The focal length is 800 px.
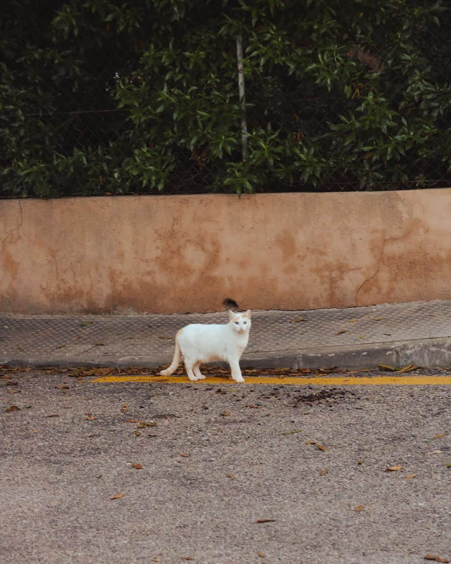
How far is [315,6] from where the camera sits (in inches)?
283

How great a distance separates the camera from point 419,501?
3.56m

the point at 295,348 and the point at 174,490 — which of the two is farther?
the point at 295,348

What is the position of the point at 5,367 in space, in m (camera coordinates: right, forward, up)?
(-1.78, 6.48, -0.69)

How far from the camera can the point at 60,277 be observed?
7625 millimetres

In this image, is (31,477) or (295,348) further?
(295,348)

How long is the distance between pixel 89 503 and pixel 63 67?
5237mm

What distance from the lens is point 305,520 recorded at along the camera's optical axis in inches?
135

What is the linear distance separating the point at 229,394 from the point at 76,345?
6.20ft

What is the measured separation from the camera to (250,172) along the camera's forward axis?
7.32 m

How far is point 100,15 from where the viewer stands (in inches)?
295

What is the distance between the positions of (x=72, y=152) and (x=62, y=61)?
89cm

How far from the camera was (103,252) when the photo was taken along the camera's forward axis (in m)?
7.48

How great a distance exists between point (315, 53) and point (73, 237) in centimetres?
280

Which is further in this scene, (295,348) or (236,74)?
(236,74)

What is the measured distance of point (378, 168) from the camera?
7305 mm

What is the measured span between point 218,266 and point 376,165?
5.58 feet

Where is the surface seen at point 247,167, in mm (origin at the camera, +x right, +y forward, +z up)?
(198, 7242, 1036)

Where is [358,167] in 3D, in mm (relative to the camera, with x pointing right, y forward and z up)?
(1218, 7328, 1049)

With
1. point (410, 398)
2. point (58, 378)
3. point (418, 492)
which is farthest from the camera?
point (58, 378)

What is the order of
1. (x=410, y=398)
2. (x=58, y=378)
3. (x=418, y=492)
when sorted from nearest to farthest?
1. (x=418, y=492)
2. (x=410, y=398)
3. (x=58, y=378)

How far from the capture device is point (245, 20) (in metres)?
7.36

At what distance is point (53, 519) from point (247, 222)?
4.11 meters
